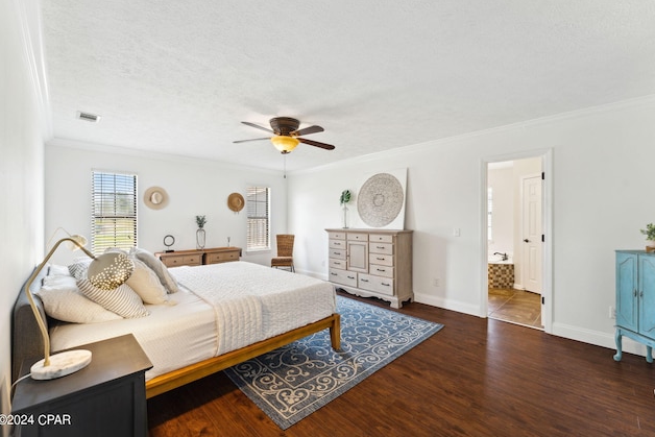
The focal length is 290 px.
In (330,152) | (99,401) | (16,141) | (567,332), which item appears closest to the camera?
(99,401)

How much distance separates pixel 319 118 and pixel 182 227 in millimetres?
3622

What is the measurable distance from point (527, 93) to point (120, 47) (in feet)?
11.2

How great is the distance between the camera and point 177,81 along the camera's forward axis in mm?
2519

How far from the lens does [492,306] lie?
15.0ft

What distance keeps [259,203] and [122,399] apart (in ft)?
18.6

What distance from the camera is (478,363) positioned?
2793 mm

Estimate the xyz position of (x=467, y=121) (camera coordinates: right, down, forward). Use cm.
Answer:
(172, -119, 355)

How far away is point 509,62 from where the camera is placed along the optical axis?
219 cm

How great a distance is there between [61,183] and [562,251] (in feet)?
22.2

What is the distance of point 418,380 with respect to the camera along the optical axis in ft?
8.27

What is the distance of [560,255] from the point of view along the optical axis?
3.39 m

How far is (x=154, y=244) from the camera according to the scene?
16.9ft

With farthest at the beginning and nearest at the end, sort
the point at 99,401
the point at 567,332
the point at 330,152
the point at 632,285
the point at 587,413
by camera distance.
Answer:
the point at 330,152 > the point at 567,332 > the point at 632,285 > the point at 587,413 > the point at 99,401

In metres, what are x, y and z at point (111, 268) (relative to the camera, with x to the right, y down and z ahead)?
(-1.01, 0.23, 1.38)

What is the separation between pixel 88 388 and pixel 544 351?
12.4 feet

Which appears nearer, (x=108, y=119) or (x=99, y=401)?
(x=99, y=401)

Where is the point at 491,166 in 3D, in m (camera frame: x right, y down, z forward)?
(3.49, -1.11, 6.16)

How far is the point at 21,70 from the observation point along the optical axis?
1.80 metres

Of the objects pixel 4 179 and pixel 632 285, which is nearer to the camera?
pixel 4 179

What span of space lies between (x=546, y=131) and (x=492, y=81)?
152cm

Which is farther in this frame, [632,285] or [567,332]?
[567,332]

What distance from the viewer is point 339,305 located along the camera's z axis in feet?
15.0
